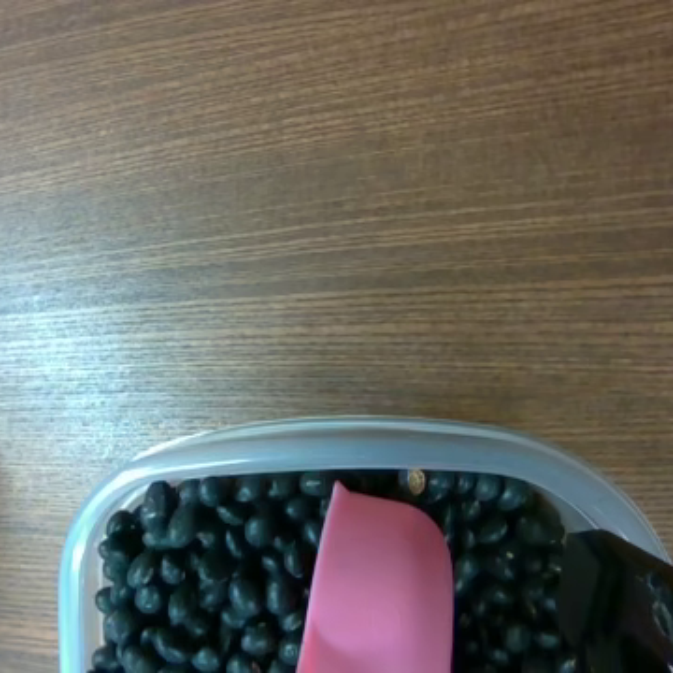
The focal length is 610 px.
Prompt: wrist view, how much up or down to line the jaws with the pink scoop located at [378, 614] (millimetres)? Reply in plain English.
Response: 47 millimetres down in the wrist view.

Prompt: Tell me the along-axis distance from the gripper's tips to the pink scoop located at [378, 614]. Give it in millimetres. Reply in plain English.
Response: 30 millimetres forward.

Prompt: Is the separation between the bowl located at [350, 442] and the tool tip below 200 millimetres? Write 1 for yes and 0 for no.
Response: 1

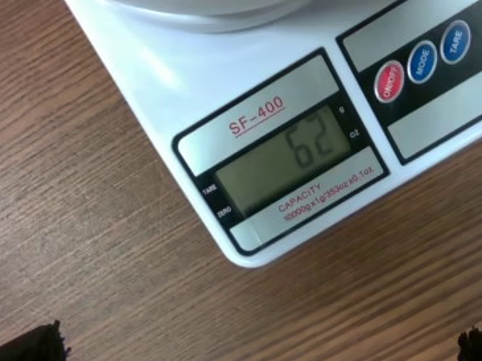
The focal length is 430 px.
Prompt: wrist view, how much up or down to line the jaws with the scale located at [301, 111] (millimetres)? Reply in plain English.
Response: 31 millimetres up in the wrist view.

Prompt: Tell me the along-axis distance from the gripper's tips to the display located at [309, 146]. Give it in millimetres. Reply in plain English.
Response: 86 millimetres forward.

